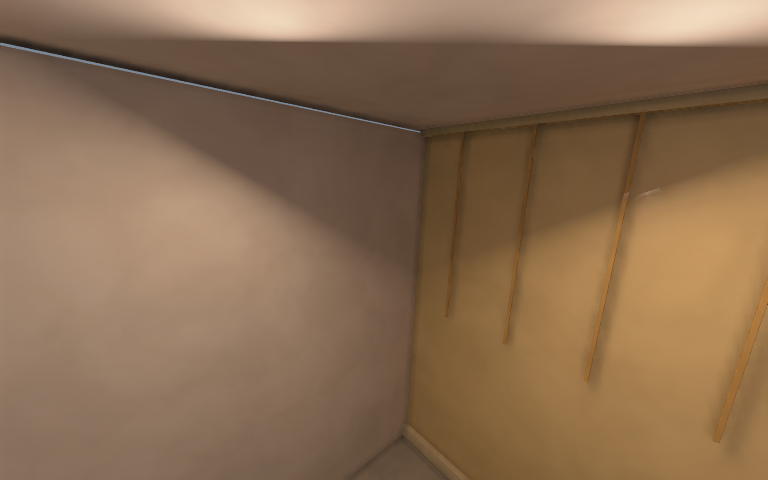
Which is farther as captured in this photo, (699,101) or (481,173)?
(481,173)

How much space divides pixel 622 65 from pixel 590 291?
0.861 m

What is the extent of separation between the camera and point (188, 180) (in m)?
0.998

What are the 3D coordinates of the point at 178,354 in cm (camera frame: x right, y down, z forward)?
(-78.0, 43.4, 107.6)

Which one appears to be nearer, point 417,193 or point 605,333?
point 605,333

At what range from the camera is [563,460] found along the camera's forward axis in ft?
4.454

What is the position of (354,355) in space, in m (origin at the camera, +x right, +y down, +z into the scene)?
(-0.176, 0.689, 1.692)

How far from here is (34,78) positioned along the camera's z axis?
2.429 ft

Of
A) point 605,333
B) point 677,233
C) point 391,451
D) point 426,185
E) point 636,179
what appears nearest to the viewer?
point 677,233

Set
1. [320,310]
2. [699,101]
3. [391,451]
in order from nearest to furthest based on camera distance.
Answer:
1. [699,101]
2. [320,310]
3. [391,451]

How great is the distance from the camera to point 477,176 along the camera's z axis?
5.014 ft

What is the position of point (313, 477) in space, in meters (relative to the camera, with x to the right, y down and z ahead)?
(-0.410, 1.383, 1.652)

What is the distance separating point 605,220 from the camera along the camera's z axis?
44.72 inches

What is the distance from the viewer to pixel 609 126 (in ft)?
3.591

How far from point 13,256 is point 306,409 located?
1.293 meters

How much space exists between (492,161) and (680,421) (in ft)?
4.137

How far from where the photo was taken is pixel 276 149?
1.177 meters

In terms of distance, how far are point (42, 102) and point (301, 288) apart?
3.286 feet

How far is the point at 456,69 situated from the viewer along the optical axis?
2.574 feet

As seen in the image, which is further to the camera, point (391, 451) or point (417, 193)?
point (391, 451)

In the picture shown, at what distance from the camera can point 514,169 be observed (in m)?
1.379

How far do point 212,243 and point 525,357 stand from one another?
153.5 cm

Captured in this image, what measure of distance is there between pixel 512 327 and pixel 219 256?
141.6 cm
